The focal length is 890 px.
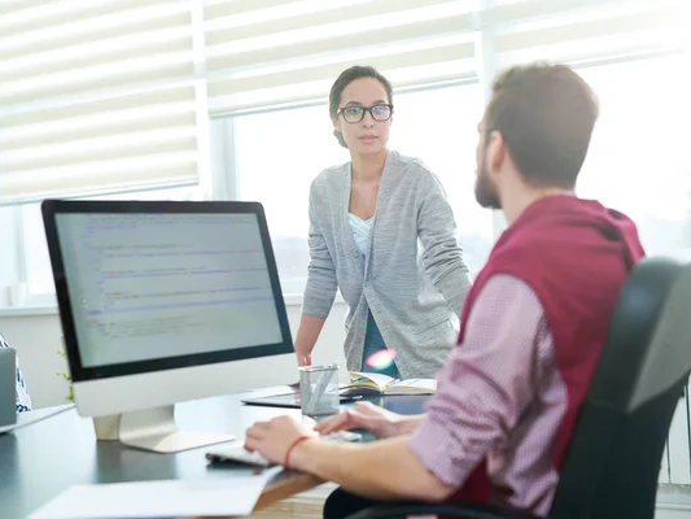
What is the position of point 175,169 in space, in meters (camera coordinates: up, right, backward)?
(0.40, -0.76, -3.98)

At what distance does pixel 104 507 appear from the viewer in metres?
1.13

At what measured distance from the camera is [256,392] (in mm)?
2111

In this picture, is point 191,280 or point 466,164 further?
point 466,164

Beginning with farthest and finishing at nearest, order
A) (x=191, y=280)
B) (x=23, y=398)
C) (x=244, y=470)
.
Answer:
1. (x=23, y=398)
2. (x=191, y=280)
3. (x=244, y=470)

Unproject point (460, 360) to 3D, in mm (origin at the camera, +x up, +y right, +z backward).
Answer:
(-122, 140, -1088)

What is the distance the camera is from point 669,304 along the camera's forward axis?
3.31 ft

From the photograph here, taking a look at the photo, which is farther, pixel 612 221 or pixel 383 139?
pixel 383 139

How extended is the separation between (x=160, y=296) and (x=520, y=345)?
0.71m

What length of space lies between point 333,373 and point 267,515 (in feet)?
6.71

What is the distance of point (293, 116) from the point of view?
12.7 feet

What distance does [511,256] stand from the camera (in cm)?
109

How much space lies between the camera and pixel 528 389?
1.09 metres

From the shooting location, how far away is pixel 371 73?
2.66m

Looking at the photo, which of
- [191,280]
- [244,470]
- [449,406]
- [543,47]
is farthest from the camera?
[543,47]

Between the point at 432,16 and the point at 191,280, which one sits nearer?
the point at 191,280

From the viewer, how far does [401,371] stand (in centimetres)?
251

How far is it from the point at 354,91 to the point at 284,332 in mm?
1140

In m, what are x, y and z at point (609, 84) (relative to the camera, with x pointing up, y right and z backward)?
(0.64, 0.98, -3.31)

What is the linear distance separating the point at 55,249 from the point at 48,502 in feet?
1.37

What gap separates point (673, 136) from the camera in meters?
3.22

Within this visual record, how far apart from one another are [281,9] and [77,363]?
266 centimetres

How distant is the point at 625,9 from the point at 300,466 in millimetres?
2459
